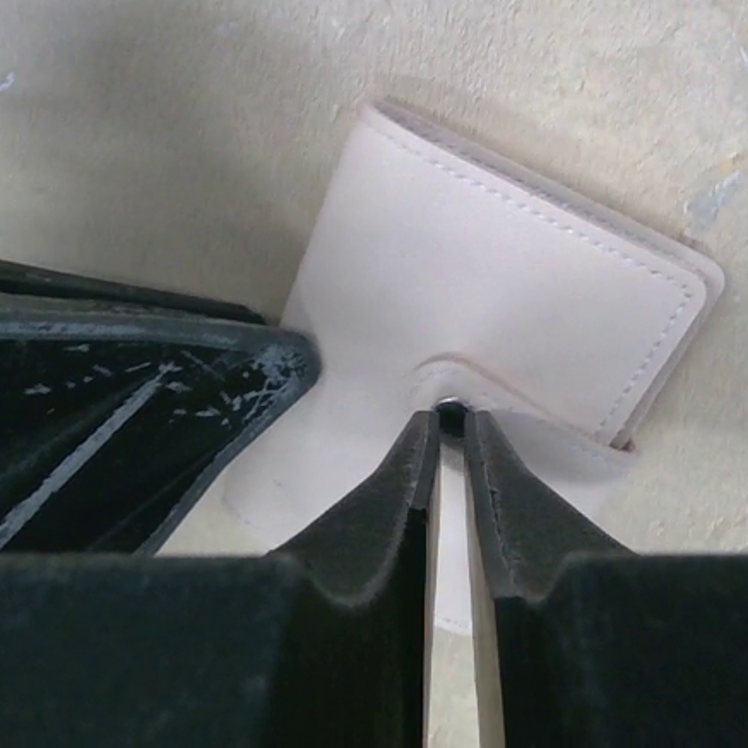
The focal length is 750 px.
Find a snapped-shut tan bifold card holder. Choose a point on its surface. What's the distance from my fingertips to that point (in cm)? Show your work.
Where the fingertips would meet: at (451, 426), depth ~ 15.0 cm
Snapped-shut tan bifold card holder: at (488, 293), depth ~ 14.6 cm
Forward = object depth - fingertip depth = 14.6 - 15.0 = -0.4 cm
Right of the fingertips ~ 0.7 cm
Down from the fingertips ~ -2.6 cm
Total distance = sqrt(forward**2 + right**2 + down**2) = sqrt((-0.4)**2 + 0.7**2 + (-2.6)**2) = 2.7 cm
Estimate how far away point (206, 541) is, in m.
0.204
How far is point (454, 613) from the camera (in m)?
0.189
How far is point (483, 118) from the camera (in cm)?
14.6
